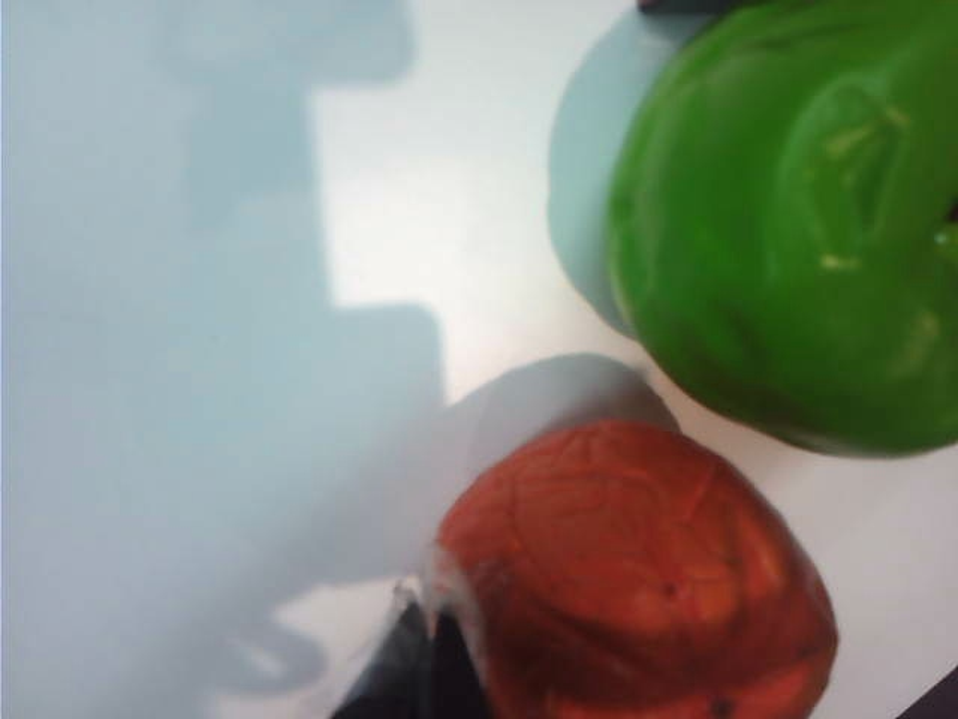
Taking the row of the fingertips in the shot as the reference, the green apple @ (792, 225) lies above it.
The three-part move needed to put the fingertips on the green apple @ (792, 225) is 4.7 cm right, 5.2 cm up and 1.9 cm forward.
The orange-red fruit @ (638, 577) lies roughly 3.5 cm from the fingertips.
